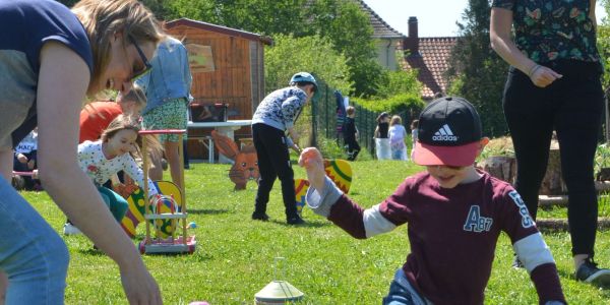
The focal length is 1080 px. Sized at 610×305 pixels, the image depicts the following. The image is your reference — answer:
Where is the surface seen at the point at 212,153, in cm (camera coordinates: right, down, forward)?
(-204, 1, 2386)

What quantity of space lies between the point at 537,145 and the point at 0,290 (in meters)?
3.31

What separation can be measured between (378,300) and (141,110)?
4879 millimetres

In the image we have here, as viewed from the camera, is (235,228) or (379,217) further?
(235,228)

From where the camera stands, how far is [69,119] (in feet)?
9.50

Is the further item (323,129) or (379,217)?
(323,129)

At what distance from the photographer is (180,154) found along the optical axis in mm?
7605

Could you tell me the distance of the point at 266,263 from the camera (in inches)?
263

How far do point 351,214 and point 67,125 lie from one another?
1.70 m

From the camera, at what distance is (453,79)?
5950 centimetres

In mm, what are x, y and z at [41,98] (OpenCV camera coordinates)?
(-706, -146, 2883)

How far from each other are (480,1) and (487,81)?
5014 mm

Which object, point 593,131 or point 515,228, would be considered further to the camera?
point 593,131

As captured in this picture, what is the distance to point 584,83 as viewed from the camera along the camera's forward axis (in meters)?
5.73

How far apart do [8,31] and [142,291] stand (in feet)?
2.68

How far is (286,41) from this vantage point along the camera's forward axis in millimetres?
44062

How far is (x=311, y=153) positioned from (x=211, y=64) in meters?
16.6

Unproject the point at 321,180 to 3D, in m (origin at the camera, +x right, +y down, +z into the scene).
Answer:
(0.07, 0.11, 4.26)

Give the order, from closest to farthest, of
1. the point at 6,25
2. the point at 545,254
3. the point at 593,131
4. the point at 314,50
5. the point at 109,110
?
the point at 6,25 < the point at 545,254 < the point at 593,131 < the point at 109,110 < the point at 314,50

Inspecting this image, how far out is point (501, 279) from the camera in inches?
229

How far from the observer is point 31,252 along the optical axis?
113 inches

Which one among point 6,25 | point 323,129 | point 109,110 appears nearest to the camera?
point 6,25

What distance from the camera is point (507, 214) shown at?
4.05m
